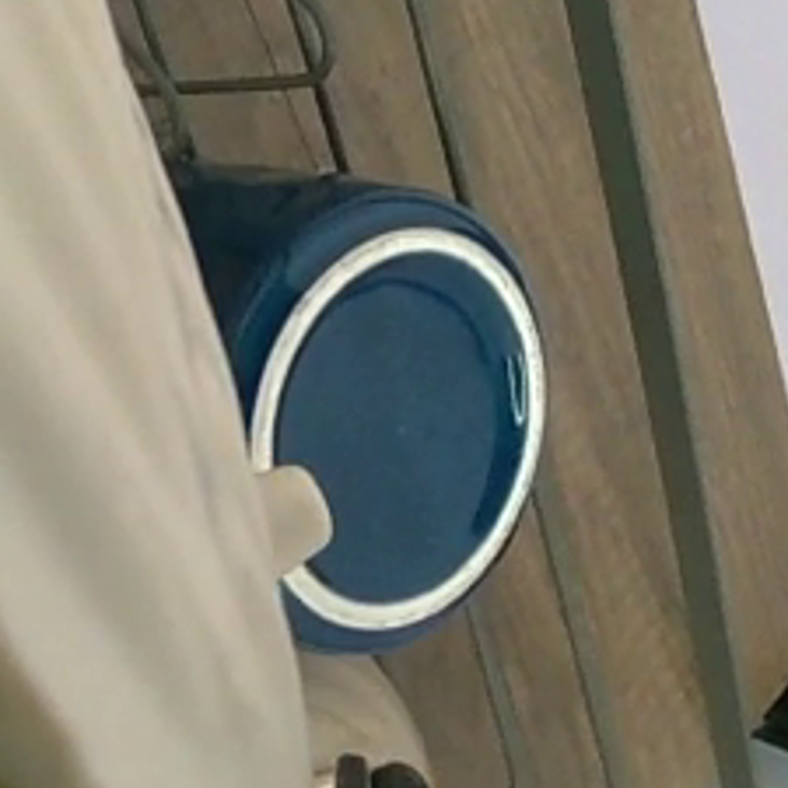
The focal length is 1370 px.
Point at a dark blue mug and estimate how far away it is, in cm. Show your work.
Location: (379, 327)
Edges: (334, 175), (450, 611)
Span in pixels = √((450 - 334)² + (611 - 175)²) = 451 px
Physical span ≈ 8.1 cm
Depth = focal length · physical span / span in pixels = 1370 · 8.1 / 451 = 24.6 cm
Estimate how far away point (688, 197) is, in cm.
45.6
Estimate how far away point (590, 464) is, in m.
0.443
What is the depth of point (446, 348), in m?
0.238
